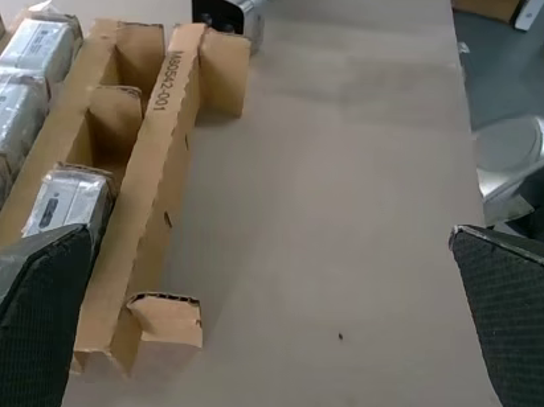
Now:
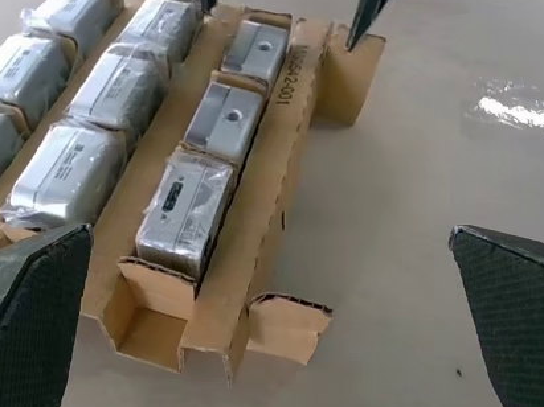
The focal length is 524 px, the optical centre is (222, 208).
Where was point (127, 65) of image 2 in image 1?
[3, 91]
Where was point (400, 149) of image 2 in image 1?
[283, 137]
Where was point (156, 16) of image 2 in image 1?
[32, 39]
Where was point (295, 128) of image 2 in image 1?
[170, 133]
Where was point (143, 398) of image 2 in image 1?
hidden
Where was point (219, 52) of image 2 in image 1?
[97, 67]
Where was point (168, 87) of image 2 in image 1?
[49, 107]
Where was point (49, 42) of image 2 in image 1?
out of view
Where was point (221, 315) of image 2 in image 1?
[103, 317]
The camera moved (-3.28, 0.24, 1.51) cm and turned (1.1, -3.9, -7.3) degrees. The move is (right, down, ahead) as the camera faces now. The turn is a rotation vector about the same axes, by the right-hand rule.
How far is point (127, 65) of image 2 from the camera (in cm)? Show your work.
Match in image 1: (3, 91)
Lens distortion: small
Corrected for the turn = (3, 91) rotated by (-1.1, 3.9, 7.3) degrees = (60, 80)
Shift in x = 60 - 127 = -67 px
Pixels from centre = 60 - 222 = -162 px
Depth = (focal length * move right - pixels from centre * move ahead) / shift = (524 * (-3.28) - (-162) * 1.51) / (-67) = (-1718.72 - (-244.62)) / (-67) = -1474.1 / (-67) = 22.0 cm
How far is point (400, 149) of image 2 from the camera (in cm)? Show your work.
Match in image 1: (283, 137)
Lens distortion: small
Corrected for the turn = (283, 137) rotated by (-1.1, 3.9, 7.3) degrees = (327, 157)
Shift in x = 327 - 400 = -73 px
Pixels from centre = 327 - 222 = 105 px
Depth = (focal length * move right - pixels from centre * move ahead) / shift = (524 * (-3.28) - 105 * 1.51) / (-73) = (-1718.72 - 158.55) / (-73) = -1877.27 / (-73) = 25.7 cm
